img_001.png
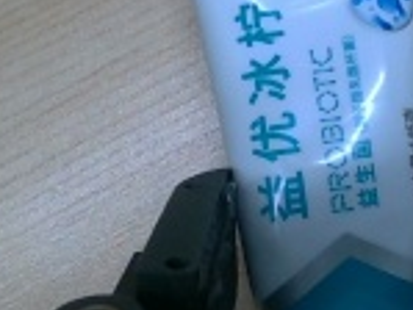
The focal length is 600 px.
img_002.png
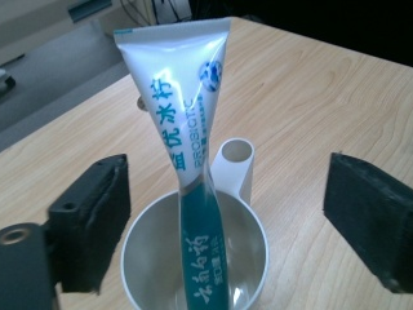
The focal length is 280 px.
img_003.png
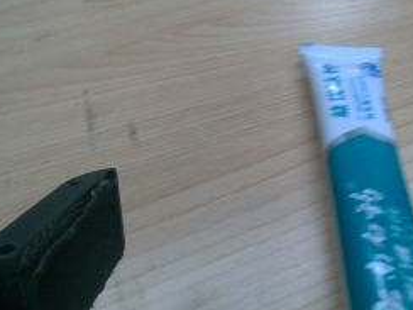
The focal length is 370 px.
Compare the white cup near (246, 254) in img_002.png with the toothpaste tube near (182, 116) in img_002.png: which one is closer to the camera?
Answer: the toothpaste tube
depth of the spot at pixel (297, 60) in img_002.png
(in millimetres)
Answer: 408 mm
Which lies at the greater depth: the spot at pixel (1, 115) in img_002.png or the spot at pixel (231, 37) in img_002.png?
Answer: the spot at pixel (1, 115) in img_002.png
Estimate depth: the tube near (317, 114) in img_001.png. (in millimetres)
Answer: 101 mm
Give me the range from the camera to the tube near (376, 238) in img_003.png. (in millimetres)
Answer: 130 mm
